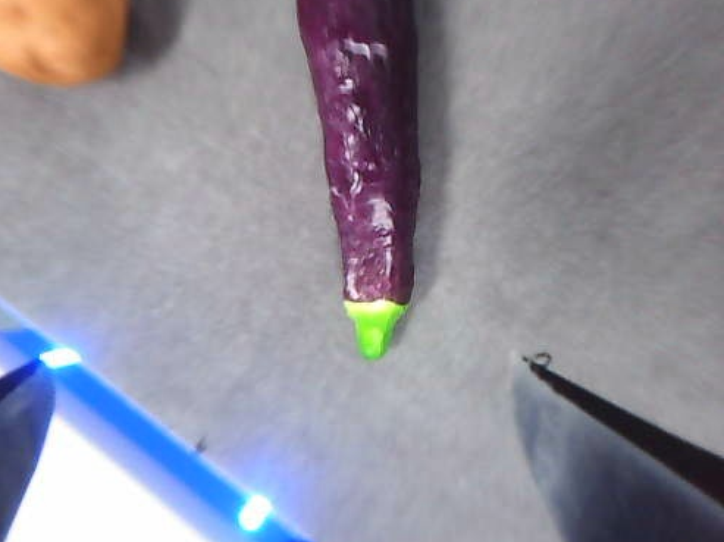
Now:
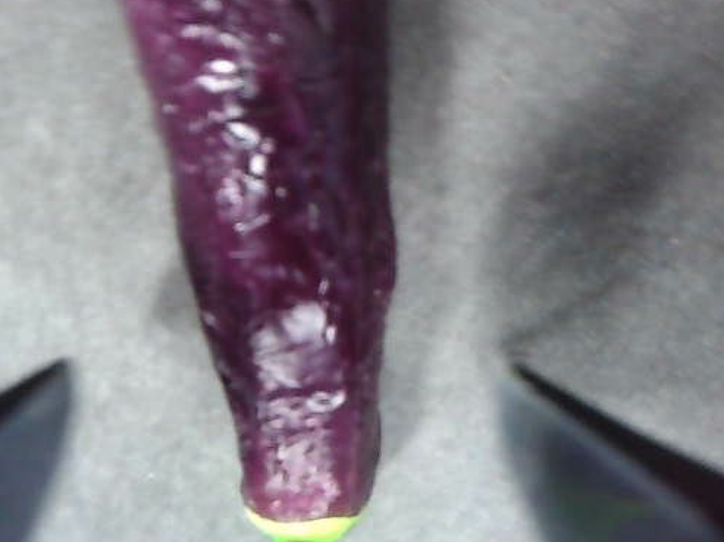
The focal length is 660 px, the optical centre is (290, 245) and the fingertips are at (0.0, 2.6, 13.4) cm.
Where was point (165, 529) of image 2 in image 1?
[297, 346]
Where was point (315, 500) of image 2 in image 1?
[377, 289]
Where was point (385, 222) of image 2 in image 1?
[414, 158]
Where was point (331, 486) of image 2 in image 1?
[385, 282]
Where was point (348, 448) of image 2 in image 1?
[395, 261]
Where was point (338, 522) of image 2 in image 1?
[389, 307]
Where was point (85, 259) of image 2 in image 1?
[269, 194]
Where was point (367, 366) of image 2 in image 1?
[404, 216]
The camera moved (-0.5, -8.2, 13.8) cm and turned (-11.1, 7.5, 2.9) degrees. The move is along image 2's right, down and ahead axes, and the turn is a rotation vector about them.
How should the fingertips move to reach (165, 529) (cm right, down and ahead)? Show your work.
Match in image 1: (297, 346)
Lens distortion: small
Without the rotation = (297, 346) rotated by (11.1, -7.5, -2.9) degrees = (212, 219)
Disparity in y = 219 - 529 = -310 px
Pixels from centre = 219 - 245 = -26 px
Depth = (focal length · move down - pixels from centre · move ahead) / disparity = (660 · (-8.2) - (-26) · 13.8) / (-310) = (-5412 - (-358.8)) / (-310) = -5053.2 / (-310) = 16.3 cm
Right of the camera = (x - centre x) · depth / focal length = (165 - 290) · 16.3 / 660 = -3.1 cm
Down from the camera = (y - centre y) · depth / focal length = (529 - 245) · 16.3 / 660 = 7.0 cm
Offset = (right, down, depth) - fingertips = (-3.1, 7.0, 16.3) - (0.0, 2.6, 13.4) = (-3.1, 4.4, 2.9) cm
Between the fingers? no
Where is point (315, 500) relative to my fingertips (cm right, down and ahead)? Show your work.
Match in image 1: (377, 289)
Lens distortion: small
Without the rotation = (377, 289) rotated by (11.1, -7.5, -2.9) degrees = (289, 158)
Disparity in y = 158 - 500 = -342 px
Pixels from centre = 158 - 245 = -87 px
Depth = (focal length · move down - pixels from centre · move ahead) / disparity = (660 · (-8.2) - (-87) · 13.8) / (-342) = (-5412 - (-1200.6)) / (-342) = -4211.4 / (-342) = 12.3 cm
Right of the camera = (x - centre x) · depth / focal length = (315 - 290) · 12.3 / 660 = 0.5 cm
Down from the camera = (y - centre y) · depth / focal length = (500 - 245) · 12.3 / 660 = 4.8 cm
Offset = (right, down, depth) - fingertips = (0.5, 4.8, 12.3) - (0.0, 2.6, 13.4) = (0.5, 2.2, -1.1) cm
Between the fingers? maybe
